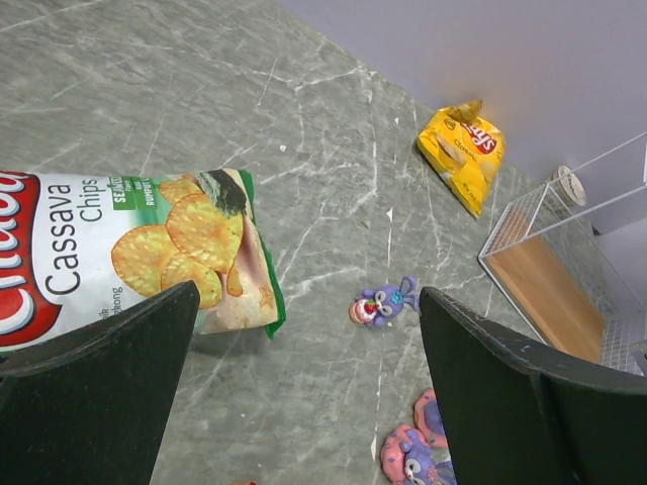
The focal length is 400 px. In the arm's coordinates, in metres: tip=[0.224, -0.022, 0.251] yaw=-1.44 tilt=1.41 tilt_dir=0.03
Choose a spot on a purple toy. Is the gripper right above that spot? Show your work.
Purple toy: pixel (378, 305)
Going straight down, the gripper lands at: (162, 381)
Gap right in the picture ≈ 0.203 m
Gap up in the picture ≈ 0.096 m
Picture right, in the arm's axes = (cos(yaw), sin(yaw)) = (cos(-1.44), sin(-1.44)) = (0.130, -0.991)
Picture up, in the arm's axes = (-sin(yaw), cos(yaw)) = (0.991, 0.130)
Move = gap right × picture right + gap up × picture up = 0.203 × (0.130, -0.991) + 0.096 × (0.991, 0.130) = (0.122, -0.189) m
Goal = tip + move = (0.224, -0.022) + (0.122, -0.189) = (0.346, -0.211) m
Length of the move = √(0.122² + (-0.189)²) = 0.225 m
Lined up (within 0.02 m)? 0.225 ≥ 0.02, so no
